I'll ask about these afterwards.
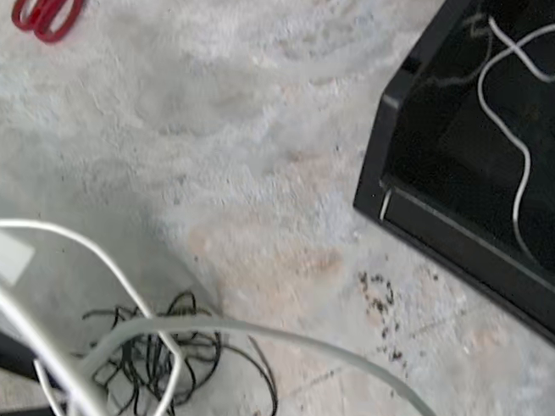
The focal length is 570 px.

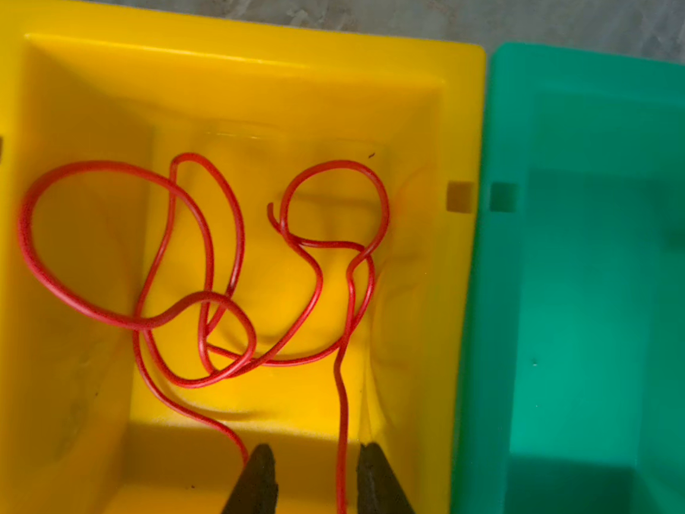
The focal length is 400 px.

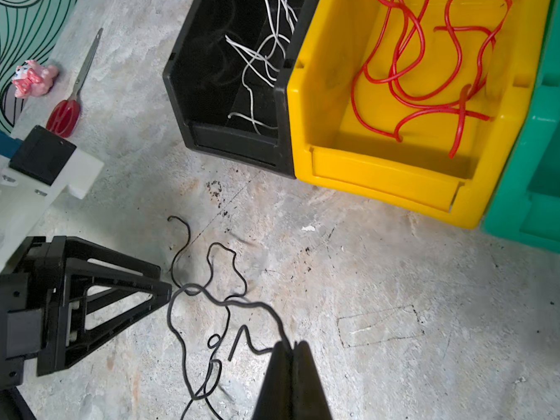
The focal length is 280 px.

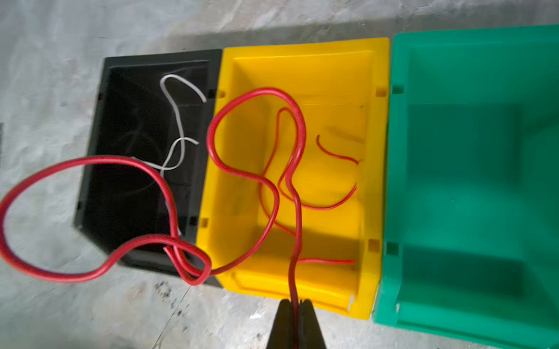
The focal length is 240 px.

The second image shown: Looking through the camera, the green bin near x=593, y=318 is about 182mm away.
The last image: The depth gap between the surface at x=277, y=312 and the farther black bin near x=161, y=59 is 120mm.
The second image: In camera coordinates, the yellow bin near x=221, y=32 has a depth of 90mm.
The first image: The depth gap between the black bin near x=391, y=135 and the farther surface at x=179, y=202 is 101mm.
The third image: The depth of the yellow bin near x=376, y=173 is 175mm.
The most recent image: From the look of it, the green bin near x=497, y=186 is 180mm from the camera.
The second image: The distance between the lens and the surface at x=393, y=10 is 170mm.
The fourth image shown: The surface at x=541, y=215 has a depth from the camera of 155mm.
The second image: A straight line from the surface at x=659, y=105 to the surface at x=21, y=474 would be 186mm long.
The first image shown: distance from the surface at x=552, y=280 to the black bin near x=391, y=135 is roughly 80mm
